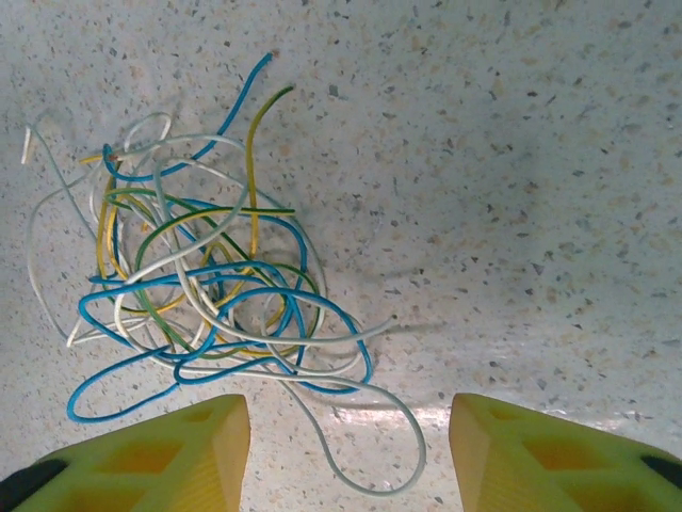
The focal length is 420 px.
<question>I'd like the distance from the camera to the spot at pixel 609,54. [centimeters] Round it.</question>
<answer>about 10 cm</answer>
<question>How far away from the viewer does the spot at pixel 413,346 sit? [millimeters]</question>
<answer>about 138 mm</answer>
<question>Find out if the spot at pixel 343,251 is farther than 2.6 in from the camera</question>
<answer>yep</answer>
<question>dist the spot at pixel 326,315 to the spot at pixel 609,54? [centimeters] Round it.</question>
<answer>about 11 cm</answer>
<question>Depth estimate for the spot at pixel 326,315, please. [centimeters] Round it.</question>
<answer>about 15 cm</answer>
